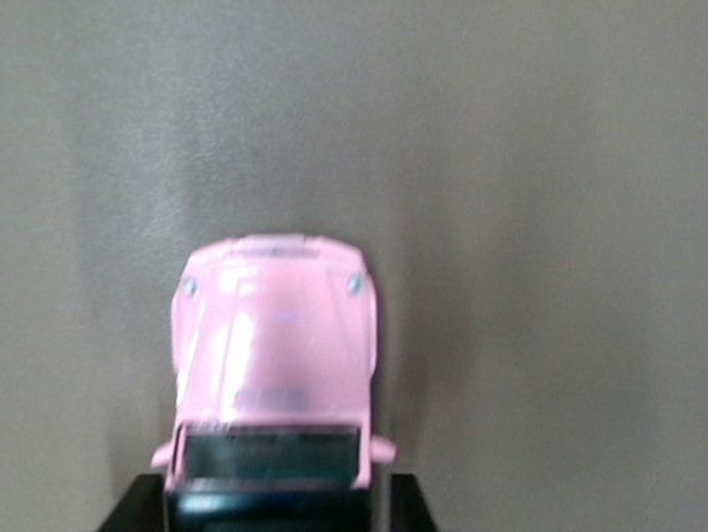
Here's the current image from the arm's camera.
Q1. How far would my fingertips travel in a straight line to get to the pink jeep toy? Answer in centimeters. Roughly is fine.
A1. Approx. 4 cm.

